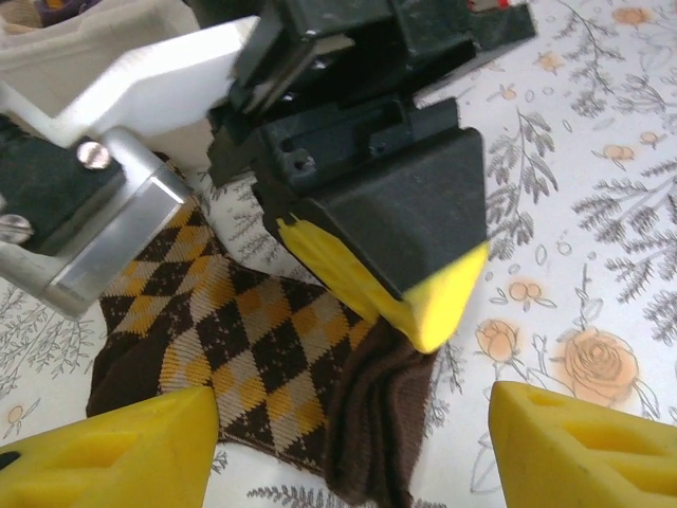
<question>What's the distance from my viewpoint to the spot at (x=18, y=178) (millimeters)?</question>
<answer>77 mm</answer>
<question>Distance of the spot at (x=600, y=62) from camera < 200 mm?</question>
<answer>No</answer>
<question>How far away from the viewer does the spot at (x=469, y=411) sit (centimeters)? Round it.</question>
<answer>17 cm</answer>
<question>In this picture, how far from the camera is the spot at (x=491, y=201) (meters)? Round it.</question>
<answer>0.22 m</answer>
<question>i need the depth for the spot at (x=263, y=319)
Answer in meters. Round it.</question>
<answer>0.19 m</answer>
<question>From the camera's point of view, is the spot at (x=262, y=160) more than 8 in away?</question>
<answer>No</answer>
